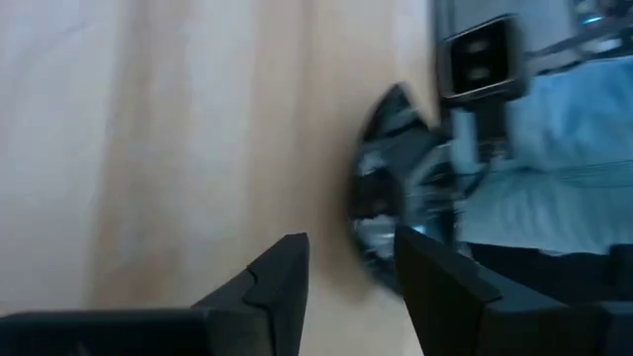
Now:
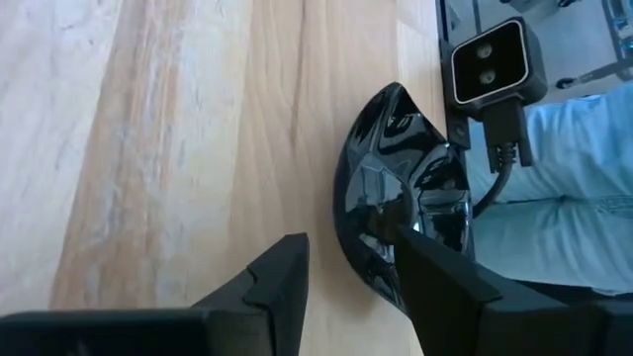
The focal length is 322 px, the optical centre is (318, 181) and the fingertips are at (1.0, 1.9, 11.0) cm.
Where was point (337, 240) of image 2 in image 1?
[340, 231]
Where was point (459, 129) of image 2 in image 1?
[446, 119]
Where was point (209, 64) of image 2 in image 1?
[217, 67]
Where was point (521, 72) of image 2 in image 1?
[508, 71]
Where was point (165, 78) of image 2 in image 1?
[175, 84]
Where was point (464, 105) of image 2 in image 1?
[453, 99]
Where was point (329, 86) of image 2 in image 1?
[334, 84]
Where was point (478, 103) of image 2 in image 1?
[466, 98]
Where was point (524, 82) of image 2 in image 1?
[510, 81]
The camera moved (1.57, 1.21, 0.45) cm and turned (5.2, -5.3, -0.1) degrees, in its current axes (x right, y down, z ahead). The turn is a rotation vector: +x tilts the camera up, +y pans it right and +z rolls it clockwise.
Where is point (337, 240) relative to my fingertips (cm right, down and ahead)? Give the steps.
Match in image 1: (340, 231)
Lens distortion: small
Corrected for the turn = (340, 231) rotated by (-5.2, 5.3, 0.1) degrees = (371, 262)
Disparity in x = 371 - 337 = 34 px
Pixels from centre = 371 - 318 = 53 px
Depth = (focal length * move right - pixels from centre * move ahead) / disparity = (322 * 1.57 - 53 * 0.45) / 34 = (505.54 - 23.85) / 34 = 481.69 / 34 = 14.2 cm
Right of the camera = (x - centre x) * depth / focal length = (337 - 318) * 14.2 / 322 = 0.8 cm
Down from the camera = (y - centre y) * depth / focal length = (240 - 181) * 14.2 / 322 = 2.6 cm
From the fingertips = (right, down, depth) - fingertips = (0.8, 2.6, 14.2) - (1.0, 1.9, 11.0) = (-0.2, 0.7, 3.2) cm
Between the fingers? no
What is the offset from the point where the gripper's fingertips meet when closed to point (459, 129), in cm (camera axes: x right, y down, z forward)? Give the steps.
Match in image 1: (446, 119)
Lens distortion: small
Corrected for the turn = (446, 119) rotated by (-5.2, 5.3, 0.1) degrees = (480, 147)
Disparity in x = 480 - 459 = 21 px
Pixels from centre = 480 - 318 = 162 px
Depth = (focal length * move right - pixels from centre * move ahead) / disparity = (322 * 1.57 - 162 * 0.45) / 21 = (505.54 - 72.9) / 21 = 432.64 / 21 = 20.6 cm
Right of the camera = (x - centre x) * depth / focal length = (459 - 318) * 20.6 / 322 = 9.0 cm
Down from the camera = (y - centre y) * depth / focal length = (129 - 181) * 20.6 / 322 = -3.3 cm
From the fingertips = (right, down, depth) - fingertips = (9.0, -3.3, 20.6) - (1.0, 1.9, 11.0) = (8.0, -5.2, 9.6) cm
Between the fingers? no
